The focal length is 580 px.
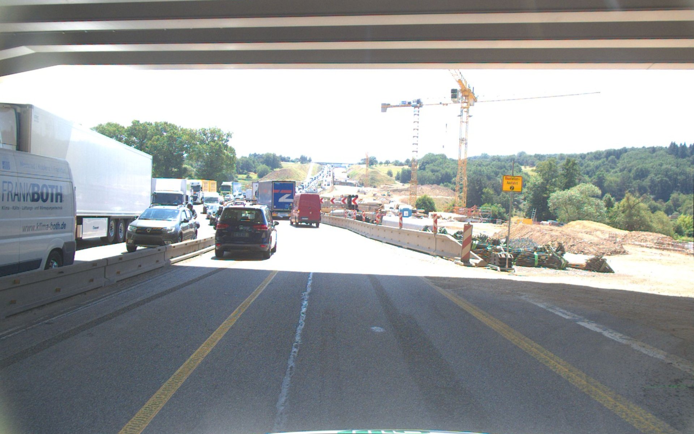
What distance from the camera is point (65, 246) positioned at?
11.5 m

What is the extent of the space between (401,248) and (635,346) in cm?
1821

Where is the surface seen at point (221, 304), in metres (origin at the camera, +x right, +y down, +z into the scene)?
(-2.19, 1.44, 9.75)

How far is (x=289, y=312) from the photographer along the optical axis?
9.14m

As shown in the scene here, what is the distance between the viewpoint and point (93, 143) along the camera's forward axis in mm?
20485

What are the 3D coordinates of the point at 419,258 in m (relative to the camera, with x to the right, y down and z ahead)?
(2.30, 1.46, 20.03)

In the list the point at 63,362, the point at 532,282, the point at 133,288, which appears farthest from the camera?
the point at 532,282

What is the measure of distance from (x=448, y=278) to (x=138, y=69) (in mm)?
11672

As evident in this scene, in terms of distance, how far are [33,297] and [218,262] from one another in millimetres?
8899

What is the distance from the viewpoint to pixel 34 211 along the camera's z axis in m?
10.3

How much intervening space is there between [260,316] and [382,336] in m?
2.16

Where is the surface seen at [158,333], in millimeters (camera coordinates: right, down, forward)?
(-2422, 1426, 7286)

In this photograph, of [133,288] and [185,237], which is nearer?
[133,288]

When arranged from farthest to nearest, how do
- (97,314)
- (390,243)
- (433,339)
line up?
(390,243), (97,314), (433,339)

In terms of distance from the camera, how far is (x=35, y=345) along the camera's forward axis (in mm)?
6549

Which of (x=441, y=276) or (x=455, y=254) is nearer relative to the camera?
(x=441, y=276)

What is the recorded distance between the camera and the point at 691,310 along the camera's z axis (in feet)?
35.1

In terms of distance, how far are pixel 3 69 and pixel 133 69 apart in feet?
15.8

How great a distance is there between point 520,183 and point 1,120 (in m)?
14.0

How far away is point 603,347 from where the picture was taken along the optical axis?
6.95 m

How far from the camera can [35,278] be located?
871 centimetres

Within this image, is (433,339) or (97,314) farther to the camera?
(97,314)

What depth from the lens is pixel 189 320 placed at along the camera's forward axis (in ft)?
26.8
